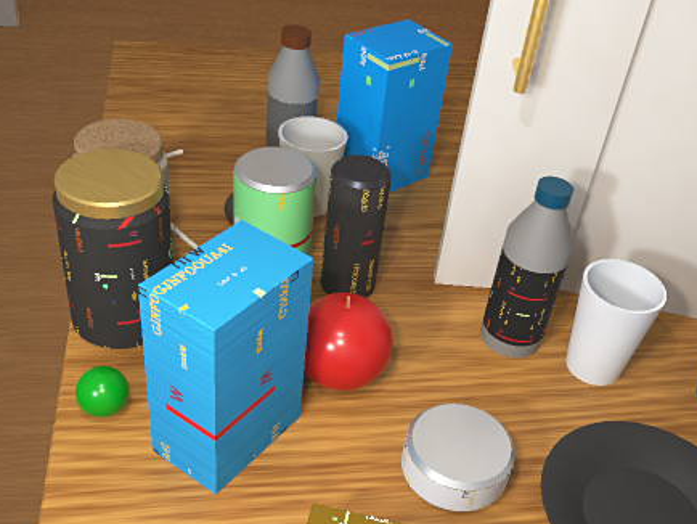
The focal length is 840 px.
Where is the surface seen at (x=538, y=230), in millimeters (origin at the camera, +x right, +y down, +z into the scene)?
(157, -26, 687)

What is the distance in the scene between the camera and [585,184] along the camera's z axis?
75.8 cm

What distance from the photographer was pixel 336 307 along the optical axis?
677 mm

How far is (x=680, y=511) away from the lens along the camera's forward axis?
63.5 cm

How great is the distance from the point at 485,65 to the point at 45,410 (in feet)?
4.717

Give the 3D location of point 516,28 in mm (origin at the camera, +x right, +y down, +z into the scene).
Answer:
(133, -185, 669)

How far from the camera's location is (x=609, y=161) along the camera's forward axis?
753mm

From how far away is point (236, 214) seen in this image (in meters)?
0.782

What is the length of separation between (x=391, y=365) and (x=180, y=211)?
0.972ft

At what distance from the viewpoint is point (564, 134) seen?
727 mm

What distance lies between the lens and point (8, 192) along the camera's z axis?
2.416m

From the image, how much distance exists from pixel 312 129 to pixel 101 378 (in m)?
0.375

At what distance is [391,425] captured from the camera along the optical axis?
2.246ft

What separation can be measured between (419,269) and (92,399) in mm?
353

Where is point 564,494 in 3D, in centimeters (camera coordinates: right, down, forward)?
(16.6, 17.9, 63.0)

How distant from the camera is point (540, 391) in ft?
2.398
